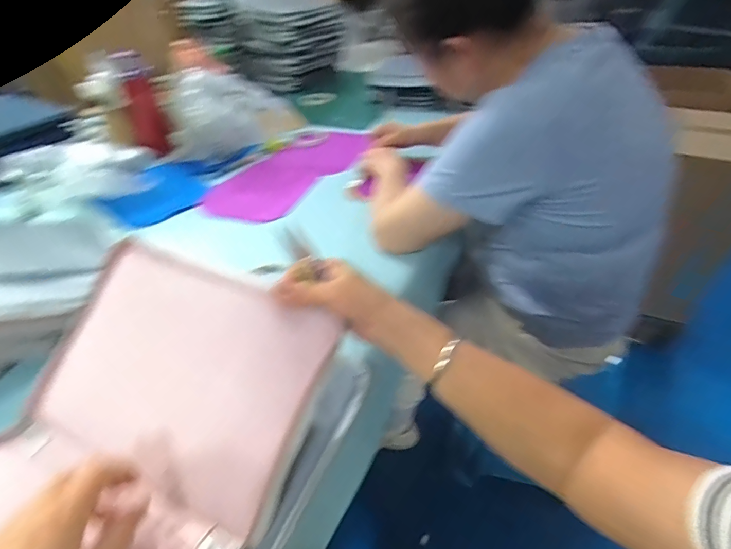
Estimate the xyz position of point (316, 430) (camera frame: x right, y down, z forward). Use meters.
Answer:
(-0.048, 0.154, 0.402)

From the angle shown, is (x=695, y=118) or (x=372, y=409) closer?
(x=372, y=409)

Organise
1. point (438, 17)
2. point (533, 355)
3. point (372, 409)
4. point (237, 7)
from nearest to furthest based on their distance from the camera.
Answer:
point (438, 17), point (372, 409), point (533, 355), point (237, 7)

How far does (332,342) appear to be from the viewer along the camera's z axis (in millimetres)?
388

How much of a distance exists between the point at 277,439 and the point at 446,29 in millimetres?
519

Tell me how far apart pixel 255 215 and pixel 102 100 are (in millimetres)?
468

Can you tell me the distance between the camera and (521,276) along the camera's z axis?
694 millimetres

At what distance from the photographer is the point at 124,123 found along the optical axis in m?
0.98

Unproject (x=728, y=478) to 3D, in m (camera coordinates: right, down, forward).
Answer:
(0.207, 0.116, 0.232)

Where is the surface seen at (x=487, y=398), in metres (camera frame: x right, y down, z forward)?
(0.112, 0.114, 0.375)

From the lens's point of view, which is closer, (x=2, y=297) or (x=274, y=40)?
(x=2, y=297)

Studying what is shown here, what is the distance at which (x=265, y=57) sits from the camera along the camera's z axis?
1.36 meters

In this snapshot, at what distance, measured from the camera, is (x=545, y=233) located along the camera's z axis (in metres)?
0.60

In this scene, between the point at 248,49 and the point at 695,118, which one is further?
the point at 248,49

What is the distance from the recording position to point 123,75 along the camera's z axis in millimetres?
921

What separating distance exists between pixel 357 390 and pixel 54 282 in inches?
15.20

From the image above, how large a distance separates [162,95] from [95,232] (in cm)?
43.7

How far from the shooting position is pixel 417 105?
3.890 ft

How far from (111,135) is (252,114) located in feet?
1.21

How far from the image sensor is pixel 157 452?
0.36 m

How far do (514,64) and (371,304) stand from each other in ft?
1.15

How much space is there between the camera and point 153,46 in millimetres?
1761

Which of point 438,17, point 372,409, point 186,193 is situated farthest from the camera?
point 186,193
